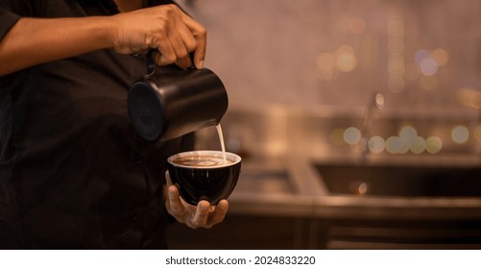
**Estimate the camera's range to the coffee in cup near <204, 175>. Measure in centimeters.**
approximately 104 centimeters

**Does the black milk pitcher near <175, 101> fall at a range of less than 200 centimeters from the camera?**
yes

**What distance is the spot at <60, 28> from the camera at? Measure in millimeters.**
approximately 983 millimeters

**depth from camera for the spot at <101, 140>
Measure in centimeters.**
approximately 116 centimeters

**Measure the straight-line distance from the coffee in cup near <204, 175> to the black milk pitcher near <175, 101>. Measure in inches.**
approximately 5 inches

